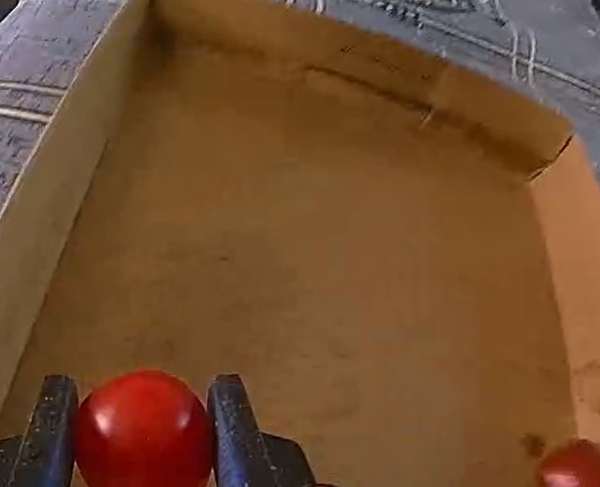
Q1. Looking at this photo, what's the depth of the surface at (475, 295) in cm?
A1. 21.0cm

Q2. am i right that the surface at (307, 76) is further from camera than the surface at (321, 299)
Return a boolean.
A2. true

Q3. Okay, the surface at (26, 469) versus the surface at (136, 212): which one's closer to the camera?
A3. the surface at (26, 469)

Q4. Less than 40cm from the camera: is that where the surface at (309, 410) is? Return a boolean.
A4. true

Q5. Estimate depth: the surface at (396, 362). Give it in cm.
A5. 18.0cm

